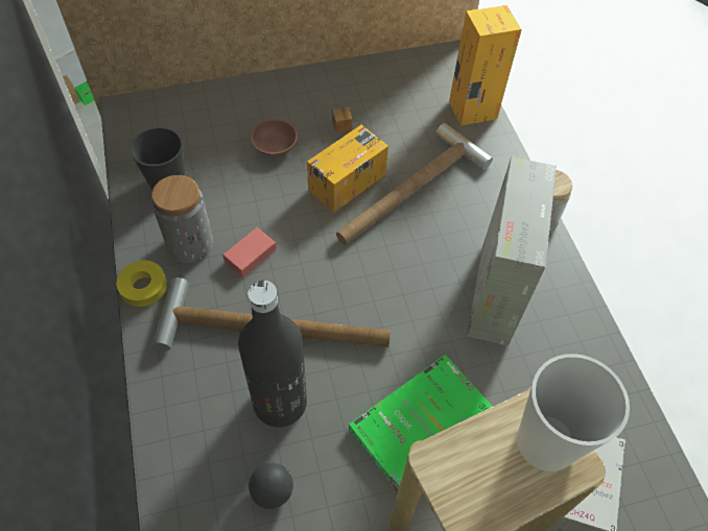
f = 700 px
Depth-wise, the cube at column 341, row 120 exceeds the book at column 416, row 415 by 28 centimeters.
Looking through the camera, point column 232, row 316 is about 103 centimeters away.
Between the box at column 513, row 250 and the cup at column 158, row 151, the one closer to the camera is the box.
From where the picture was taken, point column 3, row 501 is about 65 centimeters away.
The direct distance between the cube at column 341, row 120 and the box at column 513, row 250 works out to 49 centimeters.
